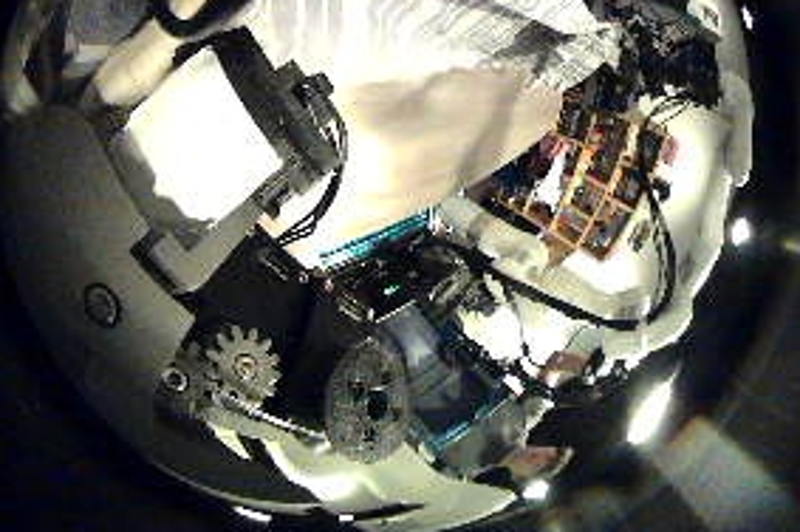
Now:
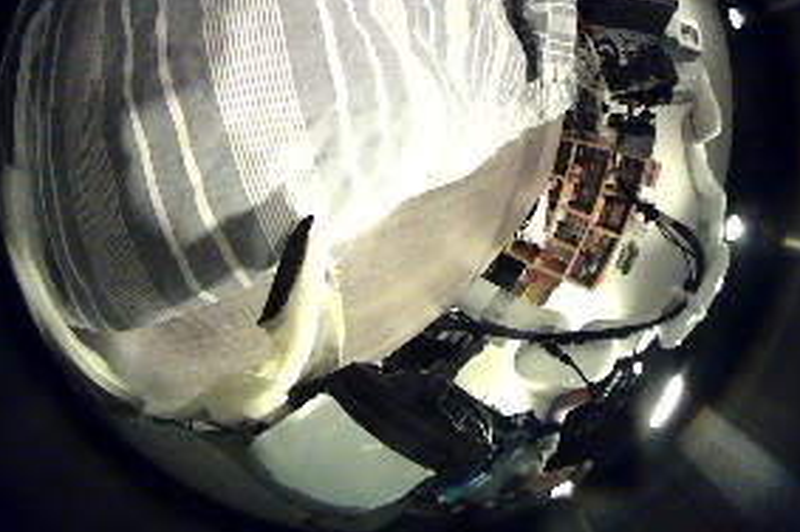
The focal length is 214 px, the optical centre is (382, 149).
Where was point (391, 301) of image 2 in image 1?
[371, 161]
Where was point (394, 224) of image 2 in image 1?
[367, 101]
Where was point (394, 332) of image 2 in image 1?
[377, 198]
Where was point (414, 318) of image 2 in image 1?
[393, 192]
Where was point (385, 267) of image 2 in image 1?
[364, 129]
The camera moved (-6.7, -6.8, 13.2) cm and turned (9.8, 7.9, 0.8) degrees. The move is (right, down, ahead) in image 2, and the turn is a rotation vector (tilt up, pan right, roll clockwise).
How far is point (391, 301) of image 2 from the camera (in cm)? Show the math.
In image 1: (371, 161)
Lens distortion: too large to triangulate
Estimated depth ≈ 16.9 cm
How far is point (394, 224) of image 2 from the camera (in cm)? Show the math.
In image 1: (367, 101)
Lens distortion: small
With the camera's turn undone = (367, 101) rotated by (-9.8, -7.9, -0.8) degrees = (337, 138)
Shift in y = 138 − 224 = -86 px
Pixels from centre = 138 − 149 = -11 px
Depth = (focal length × move down − pixels from centre × move ahead) / shift = (214 × (-6.8) − (-11) × 13.2) / (-86) = (-1455.2 − (-145.2)) / (-86) = -1310 / (-86) = 15.2 cm
